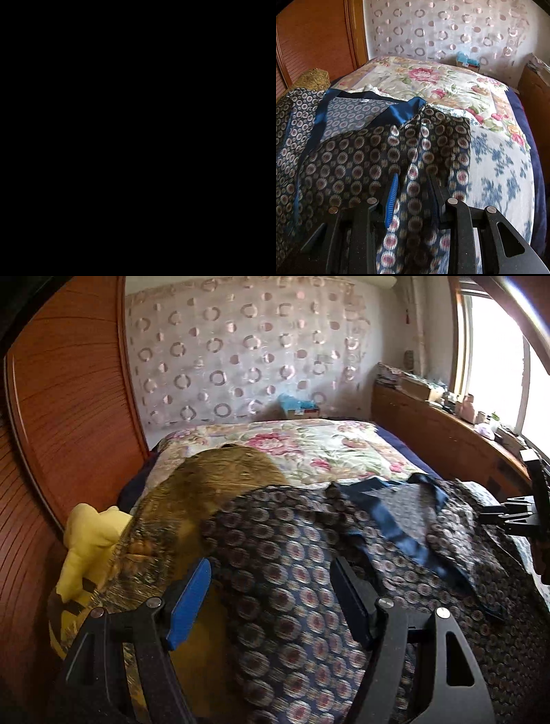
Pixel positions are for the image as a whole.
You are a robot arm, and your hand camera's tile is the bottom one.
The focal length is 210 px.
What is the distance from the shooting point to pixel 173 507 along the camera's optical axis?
0.22 metres

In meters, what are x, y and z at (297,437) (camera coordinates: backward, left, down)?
(-1.071, -0.147, -0.372)

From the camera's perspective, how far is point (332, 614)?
140 millimetres

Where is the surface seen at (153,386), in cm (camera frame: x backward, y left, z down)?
(-142.9, 99.8, -105.8)

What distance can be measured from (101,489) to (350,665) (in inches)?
32.52

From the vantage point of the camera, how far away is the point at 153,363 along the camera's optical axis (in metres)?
1.29

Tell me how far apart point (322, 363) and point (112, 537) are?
2.00 m

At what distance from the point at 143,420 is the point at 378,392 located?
2.27 m

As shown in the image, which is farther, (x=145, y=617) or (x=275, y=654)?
(x=275, y=654)

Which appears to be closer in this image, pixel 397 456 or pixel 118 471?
pixel 118 471

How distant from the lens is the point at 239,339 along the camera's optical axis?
1.33 m

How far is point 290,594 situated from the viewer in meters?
0.13

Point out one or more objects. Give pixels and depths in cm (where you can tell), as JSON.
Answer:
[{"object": "wooden headboard", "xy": [68, 396]}, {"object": "wooden sideboard", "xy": [446, 437]}, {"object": "brown-gold pillow", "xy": [213, 482], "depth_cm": 22.4}, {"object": "yellow soft toy", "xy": [89, 538], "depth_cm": 27.8}]

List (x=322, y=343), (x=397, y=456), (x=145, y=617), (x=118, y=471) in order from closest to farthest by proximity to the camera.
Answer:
(x=145, y=617), (x=118, y=471), (x=397, y=456), (x=322, y=343)

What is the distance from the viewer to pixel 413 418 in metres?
1.36

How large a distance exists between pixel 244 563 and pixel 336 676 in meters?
0.11

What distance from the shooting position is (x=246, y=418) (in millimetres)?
1804

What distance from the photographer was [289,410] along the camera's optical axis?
165.4cm
